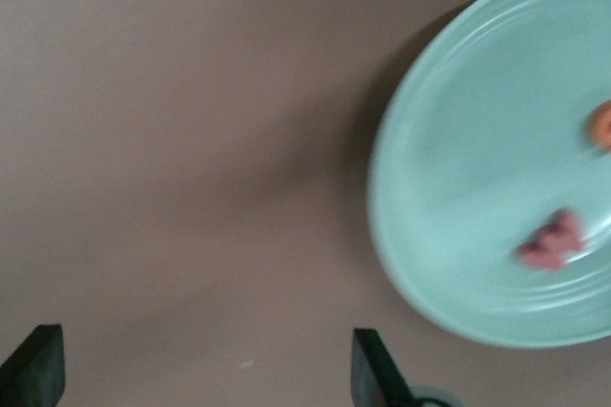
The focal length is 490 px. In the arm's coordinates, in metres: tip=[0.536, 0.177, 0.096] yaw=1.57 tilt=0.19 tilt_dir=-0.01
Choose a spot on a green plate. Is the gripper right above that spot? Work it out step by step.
Green plate: at (469, 184)
Where the gripper would land: (221, 216)
Offset right in the image ~ 0.127 m
Offset up in the image ~ 0.019 m
Image right, in the arm's axes = (cos(yaw), sin(yaw)) = (cos(1.57), sin(1.57)) = (0.001, 1.000)
Image up, in the arm's axes = (-sin(yaw), cos(yaw)) = (-1.000, 0.001)
Move = offset right * image right + offset up * image up = 0.127 * (0.001, 1.000) + 0.019 * (-1.000, 0.001) = (-0.019, 0.127) m
Target = tip + move = (0.536, 0.177) + (-0.019, 0.127) = (0.517, 0.304) m
Distance to move = sqrt((-0.019)**2 + 0.127**2) = 0.128 m
Lined up (within 0.02 m)? 0.128 >= 0.02, so no
